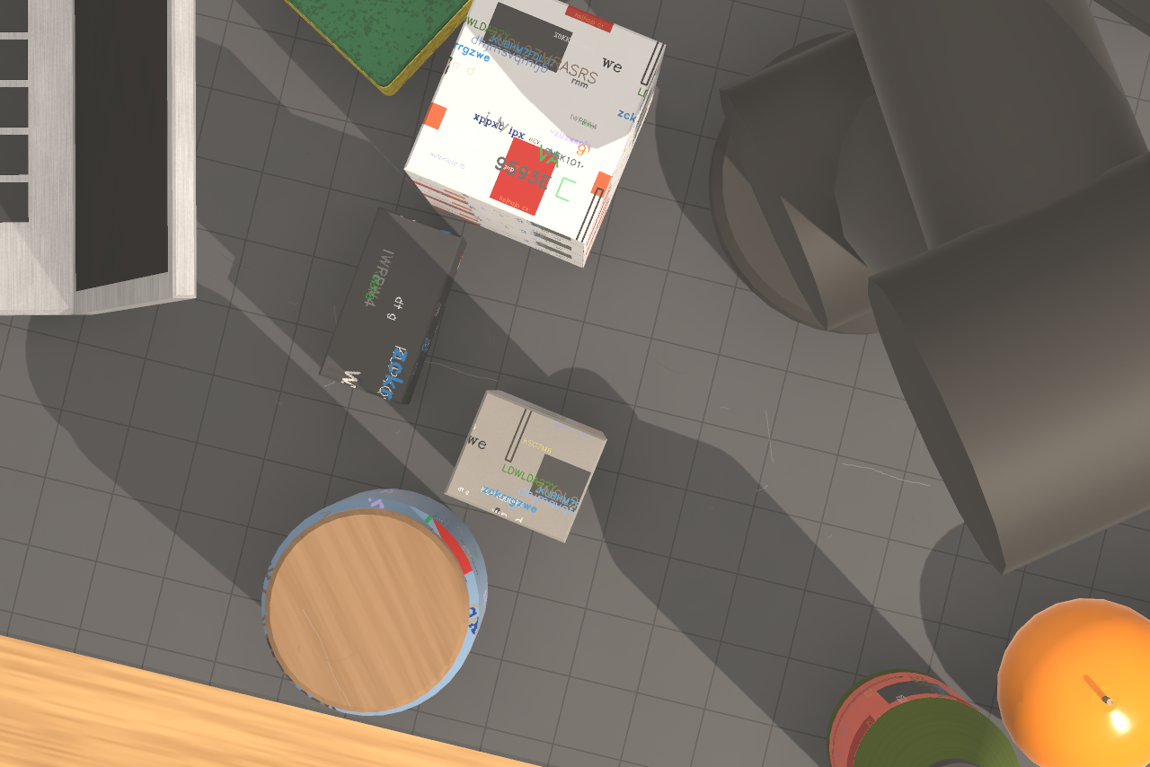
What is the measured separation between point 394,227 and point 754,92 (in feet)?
0.647

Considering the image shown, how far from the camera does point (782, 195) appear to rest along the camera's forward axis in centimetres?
95.6

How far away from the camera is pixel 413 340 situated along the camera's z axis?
112.1 centimetres

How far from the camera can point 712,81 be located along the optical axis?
1.173 m

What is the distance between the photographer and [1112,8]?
3.820ft

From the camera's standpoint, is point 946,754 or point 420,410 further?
point 420,410

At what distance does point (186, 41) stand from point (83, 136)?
179mm

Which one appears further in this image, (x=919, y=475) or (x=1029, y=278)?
(x=919, y=475)

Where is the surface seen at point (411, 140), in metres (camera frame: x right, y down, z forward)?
(-0.066, -0.098, 1.173)

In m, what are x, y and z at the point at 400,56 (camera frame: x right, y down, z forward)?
(-0.068, -0.128, 1.132)

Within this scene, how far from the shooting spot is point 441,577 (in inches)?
41.02

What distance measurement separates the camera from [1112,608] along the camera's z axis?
1126 mm

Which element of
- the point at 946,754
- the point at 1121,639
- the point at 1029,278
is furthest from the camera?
the point at 1121,639

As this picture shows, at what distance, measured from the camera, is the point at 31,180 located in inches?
45.70

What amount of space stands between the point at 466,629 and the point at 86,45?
0.278 m

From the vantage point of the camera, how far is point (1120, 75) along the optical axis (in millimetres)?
1173

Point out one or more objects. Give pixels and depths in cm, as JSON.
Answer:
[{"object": "box", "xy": [535, 122], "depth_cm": 97.6}]

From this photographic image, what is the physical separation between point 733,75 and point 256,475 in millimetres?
251
